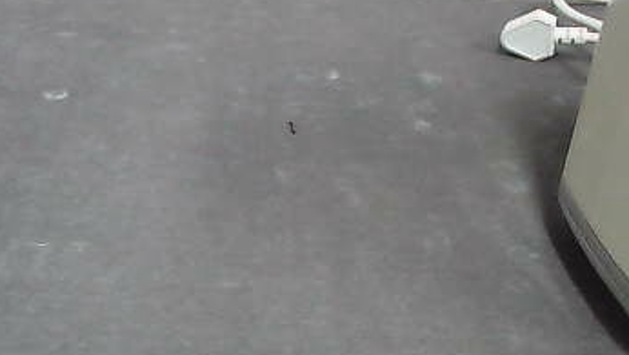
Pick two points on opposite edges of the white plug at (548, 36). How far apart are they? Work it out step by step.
Physical size ≈ 3.2 cm
Edges: (539, 9), (554, 52)
Size in the image = √((554 − 539)² + (52 − 9)²) = 46 px
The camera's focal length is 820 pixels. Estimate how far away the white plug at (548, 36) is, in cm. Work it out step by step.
Distance from the camera = focal length × physical size / size in the image = 820 × 3.2 / 46 = 57.0 cm
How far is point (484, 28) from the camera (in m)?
0.638
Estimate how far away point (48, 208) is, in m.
0.391
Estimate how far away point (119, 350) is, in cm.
31.1
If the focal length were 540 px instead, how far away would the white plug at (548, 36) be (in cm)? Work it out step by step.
Distance from the camera = focal length × physical size / size in the image = 540 × 3.2 / 46 = 37.6 cm
